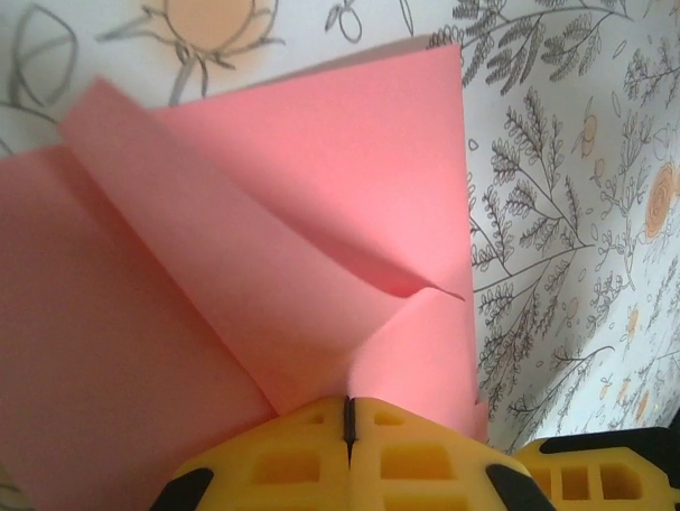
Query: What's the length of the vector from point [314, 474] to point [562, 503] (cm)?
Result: 9.3cm
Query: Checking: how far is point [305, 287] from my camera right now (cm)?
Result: 7.8cm
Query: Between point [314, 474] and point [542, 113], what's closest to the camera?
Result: point [314, 474]
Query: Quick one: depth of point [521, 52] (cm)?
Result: 11.1cm
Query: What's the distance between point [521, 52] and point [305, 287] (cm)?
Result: 8.5cm
